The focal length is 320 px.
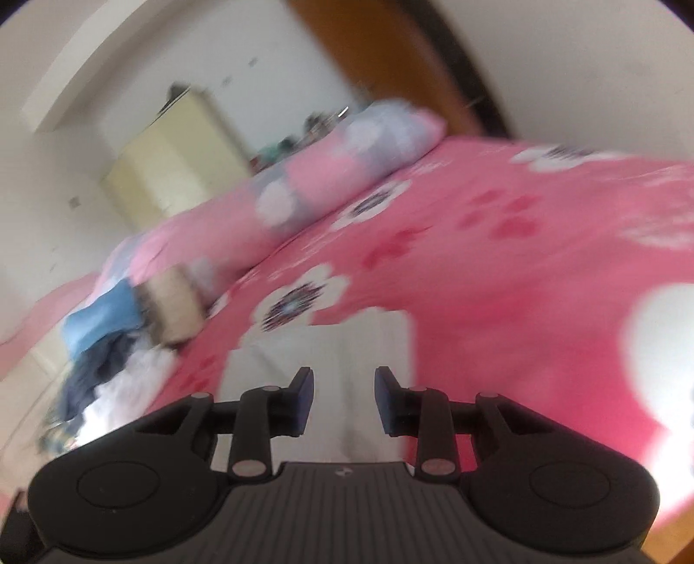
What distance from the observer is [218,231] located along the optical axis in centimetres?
86.7

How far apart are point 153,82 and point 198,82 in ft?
1.58

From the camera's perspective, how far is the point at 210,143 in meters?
2.01

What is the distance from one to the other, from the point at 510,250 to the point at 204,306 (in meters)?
0.86

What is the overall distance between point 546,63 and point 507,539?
65.02 inches

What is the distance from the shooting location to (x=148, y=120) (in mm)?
2190

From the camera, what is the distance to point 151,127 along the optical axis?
184.1 centimetres

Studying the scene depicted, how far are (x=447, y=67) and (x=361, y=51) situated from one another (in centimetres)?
95.1

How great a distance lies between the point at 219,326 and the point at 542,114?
175.4 centimetres

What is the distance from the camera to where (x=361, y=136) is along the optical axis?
847mm

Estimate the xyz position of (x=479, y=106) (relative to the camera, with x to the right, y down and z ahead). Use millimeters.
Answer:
(1228, -1728, 2399)

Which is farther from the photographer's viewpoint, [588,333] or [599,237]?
[599,237]

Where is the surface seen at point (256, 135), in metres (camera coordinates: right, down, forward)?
(-0.727, -1.326, 2.360)

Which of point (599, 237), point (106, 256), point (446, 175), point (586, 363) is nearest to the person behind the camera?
point (586, 363)

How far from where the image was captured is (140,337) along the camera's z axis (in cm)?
70.6

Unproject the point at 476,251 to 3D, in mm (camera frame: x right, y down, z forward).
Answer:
(157, -53, 360)

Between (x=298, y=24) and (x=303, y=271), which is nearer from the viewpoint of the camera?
(x=303, y=271)

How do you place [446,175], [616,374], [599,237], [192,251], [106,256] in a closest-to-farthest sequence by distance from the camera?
[616,374], [599,237], [446,175], [192,251], [106,256]

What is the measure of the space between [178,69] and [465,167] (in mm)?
2798

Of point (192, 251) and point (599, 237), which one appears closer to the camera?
point (599, 237)

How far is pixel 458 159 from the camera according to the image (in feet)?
2.32

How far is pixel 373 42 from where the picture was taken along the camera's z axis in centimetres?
189.4

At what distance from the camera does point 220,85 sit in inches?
84.57
